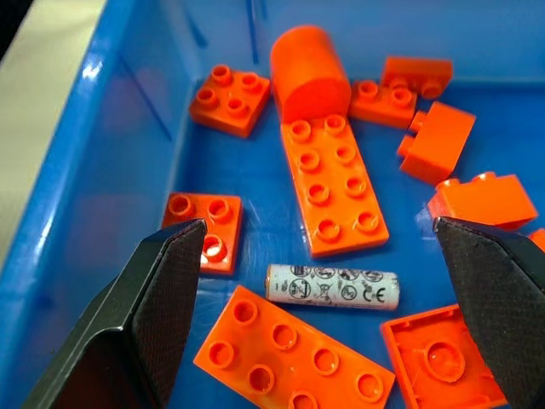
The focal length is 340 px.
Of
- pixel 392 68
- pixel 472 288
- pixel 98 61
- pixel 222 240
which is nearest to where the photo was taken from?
pixel 472 288

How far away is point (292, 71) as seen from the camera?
0.14 metres

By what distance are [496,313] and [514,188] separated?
0.08 meters

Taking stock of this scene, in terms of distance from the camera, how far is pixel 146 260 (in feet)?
0.23

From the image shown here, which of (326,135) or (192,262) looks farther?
(326,135)

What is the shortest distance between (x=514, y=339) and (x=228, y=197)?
0.10m

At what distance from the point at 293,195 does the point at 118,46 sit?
0.290 ft

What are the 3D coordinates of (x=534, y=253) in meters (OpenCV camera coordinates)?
(0.056, 0.011, 0.070)

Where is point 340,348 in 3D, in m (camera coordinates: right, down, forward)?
(0.024, 0.050, 0.114)

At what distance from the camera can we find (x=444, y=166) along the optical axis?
0.14 m

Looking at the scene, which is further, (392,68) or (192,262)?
(392,68)

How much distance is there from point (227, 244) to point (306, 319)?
42 millimetres

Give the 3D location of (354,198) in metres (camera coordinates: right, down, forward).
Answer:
(0.035, -0.002, 0.139)

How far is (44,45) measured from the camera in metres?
0.21

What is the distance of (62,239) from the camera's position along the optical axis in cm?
8.8

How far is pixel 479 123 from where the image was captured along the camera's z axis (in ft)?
0.54

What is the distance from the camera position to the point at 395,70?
0.16m

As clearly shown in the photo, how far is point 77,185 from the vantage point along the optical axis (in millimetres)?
94

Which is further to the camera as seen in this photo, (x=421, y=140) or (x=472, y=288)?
(x=421, y=140)

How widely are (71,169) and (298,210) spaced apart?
8.8 centimetres

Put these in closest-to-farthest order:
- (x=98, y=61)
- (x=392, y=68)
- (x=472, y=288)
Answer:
(x=472, y=288) → (x=98, y=61) → (x=392, y=68)

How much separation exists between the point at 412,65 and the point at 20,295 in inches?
7.11

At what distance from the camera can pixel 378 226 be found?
136 mm
